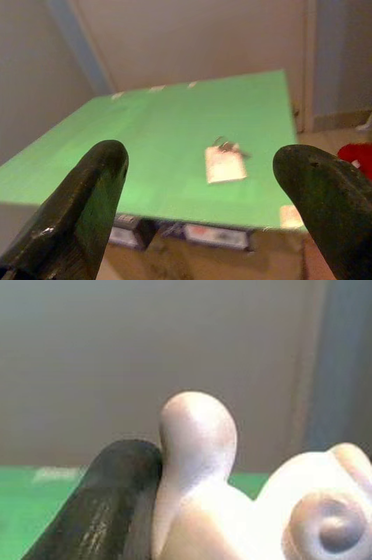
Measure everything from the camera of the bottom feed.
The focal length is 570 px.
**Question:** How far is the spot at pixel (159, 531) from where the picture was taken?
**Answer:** Approx. 8.1 centimetres.

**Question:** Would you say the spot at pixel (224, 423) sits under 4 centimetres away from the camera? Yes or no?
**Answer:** No.

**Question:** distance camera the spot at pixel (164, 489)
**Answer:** Approx. 8.4 centimetres.

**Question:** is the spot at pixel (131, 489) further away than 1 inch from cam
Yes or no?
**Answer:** Yes.

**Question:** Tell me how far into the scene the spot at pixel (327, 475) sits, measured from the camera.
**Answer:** Approx. 8.2 centimetres.

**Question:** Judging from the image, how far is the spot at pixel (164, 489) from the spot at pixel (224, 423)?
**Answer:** Approx. 1.3 centimetres.

